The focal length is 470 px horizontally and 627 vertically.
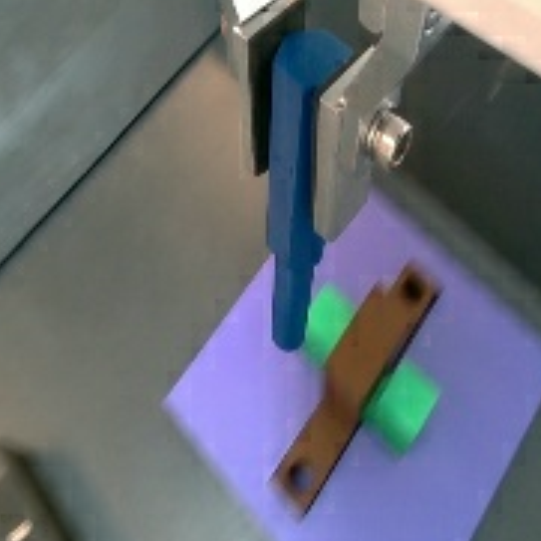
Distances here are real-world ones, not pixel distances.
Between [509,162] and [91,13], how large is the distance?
17.67 inches

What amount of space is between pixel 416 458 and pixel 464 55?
25.5 cm

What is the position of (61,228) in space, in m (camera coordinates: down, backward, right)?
(-0.035, -0.516, -0.230)

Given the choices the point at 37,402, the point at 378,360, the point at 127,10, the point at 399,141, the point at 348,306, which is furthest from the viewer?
the point at 127,10

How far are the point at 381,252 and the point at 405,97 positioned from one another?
0.417ft

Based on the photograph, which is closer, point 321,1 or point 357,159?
point 357,159

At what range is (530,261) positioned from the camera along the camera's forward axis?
43.2 cm

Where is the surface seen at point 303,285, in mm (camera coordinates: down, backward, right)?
(4, -176, 12)

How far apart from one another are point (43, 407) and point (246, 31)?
419 mm

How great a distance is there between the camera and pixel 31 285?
0.497m

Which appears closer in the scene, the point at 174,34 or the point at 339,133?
the point at 339,133

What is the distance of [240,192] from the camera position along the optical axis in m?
0.509

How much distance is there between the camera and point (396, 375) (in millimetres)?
322

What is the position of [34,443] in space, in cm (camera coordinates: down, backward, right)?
(12.3, -44.2, -22.4)

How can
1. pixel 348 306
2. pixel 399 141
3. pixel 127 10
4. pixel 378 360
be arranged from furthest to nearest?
pixel 127 10 → pixel 348 306 → pixel 378 360 → pixel 399 141

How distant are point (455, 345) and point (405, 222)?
93 millimetres

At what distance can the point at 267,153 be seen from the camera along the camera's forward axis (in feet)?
0.488

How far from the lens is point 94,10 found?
0.520 metres

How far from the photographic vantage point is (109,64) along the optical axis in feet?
1.745

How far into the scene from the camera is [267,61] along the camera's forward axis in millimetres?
131

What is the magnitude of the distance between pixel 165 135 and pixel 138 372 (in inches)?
8.29

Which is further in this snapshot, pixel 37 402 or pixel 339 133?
pixel 37 402

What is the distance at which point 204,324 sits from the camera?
0.465 m
